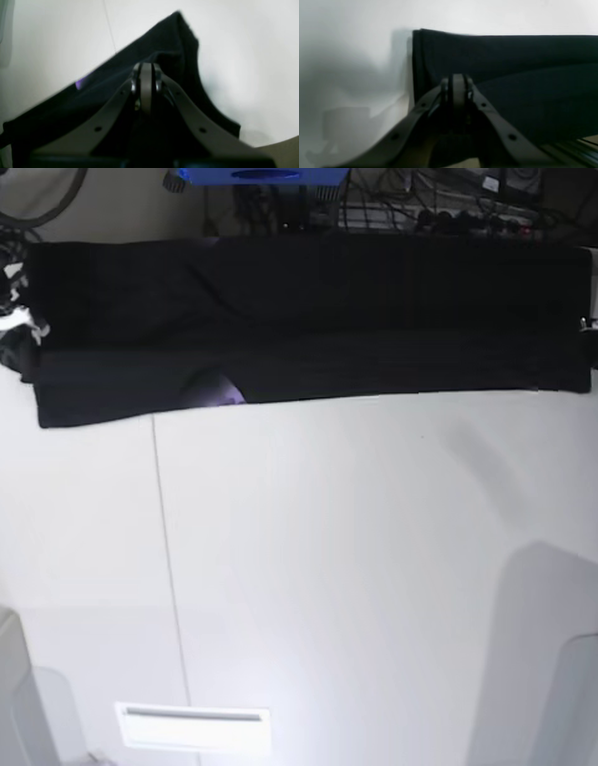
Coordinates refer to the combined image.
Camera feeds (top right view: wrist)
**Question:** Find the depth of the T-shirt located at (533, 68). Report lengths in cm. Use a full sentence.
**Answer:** The range from the camera to the T-shirt located at (533, 68) is 19.5 cm.

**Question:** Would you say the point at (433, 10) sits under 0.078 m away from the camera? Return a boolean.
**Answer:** false

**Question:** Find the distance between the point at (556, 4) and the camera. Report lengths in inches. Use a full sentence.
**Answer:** The distance between the lens and the point at (556, 4) is 8.1 in.

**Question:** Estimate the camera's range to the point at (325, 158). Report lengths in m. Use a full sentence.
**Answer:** In this image, the depth of the point at (325, 158) is roughly 0.188 m.

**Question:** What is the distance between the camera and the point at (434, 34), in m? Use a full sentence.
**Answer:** The depth of the point at (434, 34) is 0.178 m.

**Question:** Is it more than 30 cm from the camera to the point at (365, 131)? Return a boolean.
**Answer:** false

